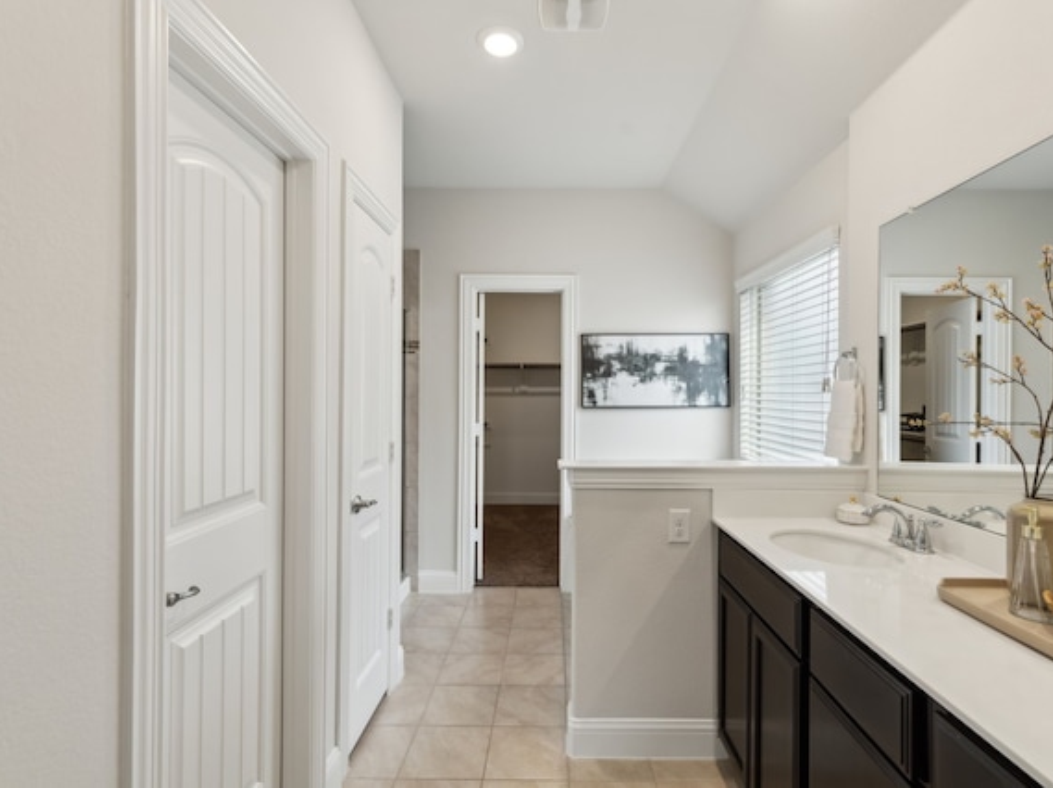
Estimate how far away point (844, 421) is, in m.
2.070
